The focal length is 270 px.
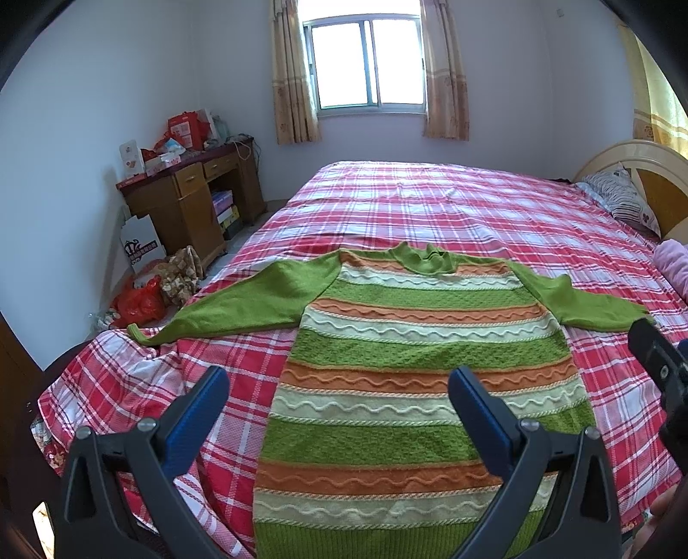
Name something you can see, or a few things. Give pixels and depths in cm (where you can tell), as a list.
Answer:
- small knitted sweater [413,353]: 31.7 cm
- floor [249,230]
- wooden desk [194,194]: 145.0 cm

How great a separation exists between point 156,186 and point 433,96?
213.5 cm

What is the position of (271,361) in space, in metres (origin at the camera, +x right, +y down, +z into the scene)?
(-0.086, 0.091, 0.333)

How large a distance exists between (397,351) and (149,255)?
6.087 feet

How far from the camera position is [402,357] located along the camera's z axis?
31.4 centimetres

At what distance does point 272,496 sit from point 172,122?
246.1 cm

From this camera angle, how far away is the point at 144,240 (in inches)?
57.00

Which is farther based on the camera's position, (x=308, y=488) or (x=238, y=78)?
(x=238, y=78)

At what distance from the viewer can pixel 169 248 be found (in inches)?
61.52

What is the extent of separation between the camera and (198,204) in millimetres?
1507

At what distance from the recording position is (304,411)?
274 millimetres

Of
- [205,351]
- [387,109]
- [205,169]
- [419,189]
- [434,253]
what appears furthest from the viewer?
[387,109]

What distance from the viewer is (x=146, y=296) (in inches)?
50.33

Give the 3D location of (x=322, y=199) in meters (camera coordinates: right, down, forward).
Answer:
(-0.046, -0.308, 0.830)

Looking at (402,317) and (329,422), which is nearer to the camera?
(329,422)

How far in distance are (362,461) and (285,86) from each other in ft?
7.914

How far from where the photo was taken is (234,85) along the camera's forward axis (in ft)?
5.684

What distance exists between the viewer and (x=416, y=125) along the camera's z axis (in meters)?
1.820
